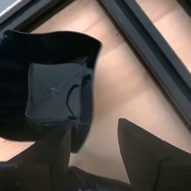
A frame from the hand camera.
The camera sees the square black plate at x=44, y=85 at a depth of 0.16 m.
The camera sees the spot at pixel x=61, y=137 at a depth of 0.07 m.
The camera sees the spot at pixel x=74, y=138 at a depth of 0.13 m.
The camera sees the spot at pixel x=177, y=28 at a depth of 0.15 m.
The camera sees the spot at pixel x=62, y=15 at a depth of 0.16 m.
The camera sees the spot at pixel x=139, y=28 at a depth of 0.14 m.
